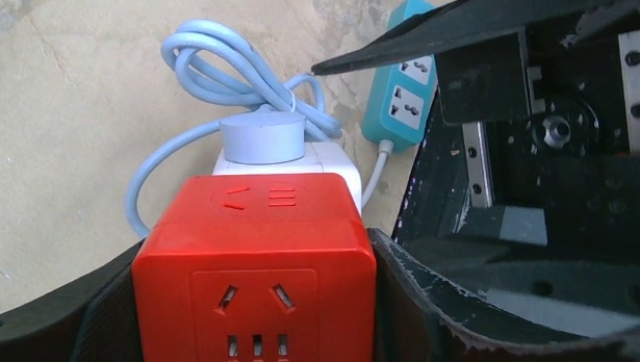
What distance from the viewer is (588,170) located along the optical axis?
189 mm

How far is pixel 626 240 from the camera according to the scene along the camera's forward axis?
0.601 ft

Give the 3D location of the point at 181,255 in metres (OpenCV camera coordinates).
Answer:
(-0.032, 0.017, 0.102)

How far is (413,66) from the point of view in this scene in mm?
426

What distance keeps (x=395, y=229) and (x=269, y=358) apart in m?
0.320

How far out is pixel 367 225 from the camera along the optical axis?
1.328ft

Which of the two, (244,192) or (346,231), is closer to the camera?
(346,231)

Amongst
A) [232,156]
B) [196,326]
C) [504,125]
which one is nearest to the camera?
[196,326]

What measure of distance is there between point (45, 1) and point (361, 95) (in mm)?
278

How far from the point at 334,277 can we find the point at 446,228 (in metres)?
0.353

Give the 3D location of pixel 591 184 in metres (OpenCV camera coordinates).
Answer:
(0.111, 0.001, 0.189)

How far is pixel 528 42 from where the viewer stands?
0.203m

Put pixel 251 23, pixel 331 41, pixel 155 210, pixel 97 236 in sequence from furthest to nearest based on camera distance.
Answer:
pixel 331 41 → pixel 251 23 → pixel 155 210 → pixel 97 236

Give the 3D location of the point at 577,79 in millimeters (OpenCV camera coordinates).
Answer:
(112, -45, 200)

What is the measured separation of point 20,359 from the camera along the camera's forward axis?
0.060 meters

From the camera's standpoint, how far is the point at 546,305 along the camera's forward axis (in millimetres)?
197

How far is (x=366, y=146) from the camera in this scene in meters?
0.423

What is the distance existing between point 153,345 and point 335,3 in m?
0.407

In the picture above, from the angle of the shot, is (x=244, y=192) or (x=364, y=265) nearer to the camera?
(x=364, y=265)

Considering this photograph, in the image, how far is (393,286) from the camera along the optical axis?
102 mm

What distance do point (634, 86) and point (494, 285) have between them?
0.095 meters

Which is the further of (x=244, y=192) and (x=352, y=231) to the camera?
(x=244, y=192)
